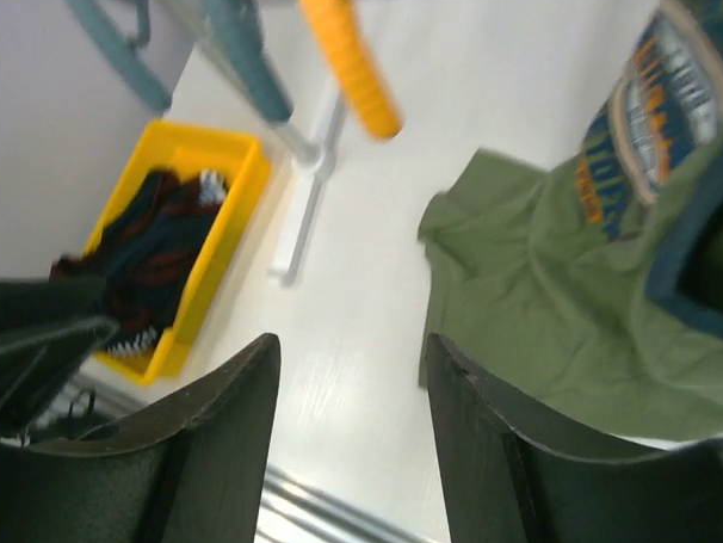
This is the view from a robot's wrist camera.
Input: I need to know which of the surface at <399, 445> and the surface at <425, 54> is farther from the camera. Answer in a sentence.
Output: It would be the surface at <425, 54>.
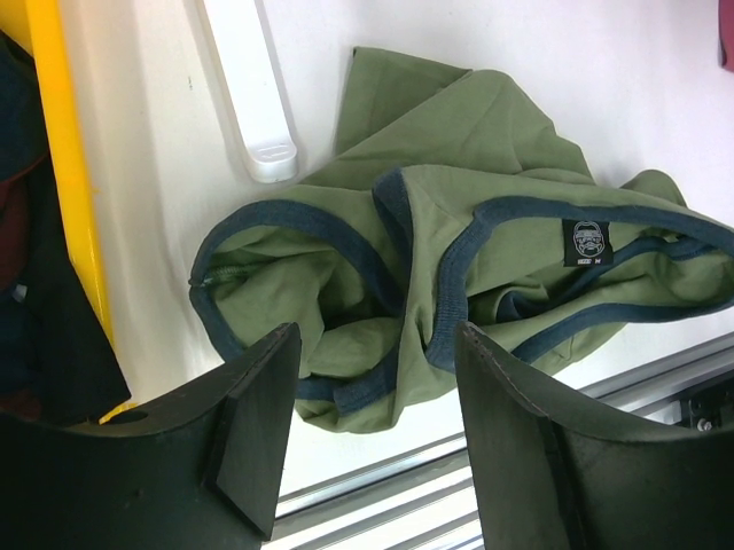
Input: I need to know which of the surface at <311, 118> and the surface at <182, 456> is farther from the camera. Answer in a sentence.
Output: It would be the surface at <311, 118>.
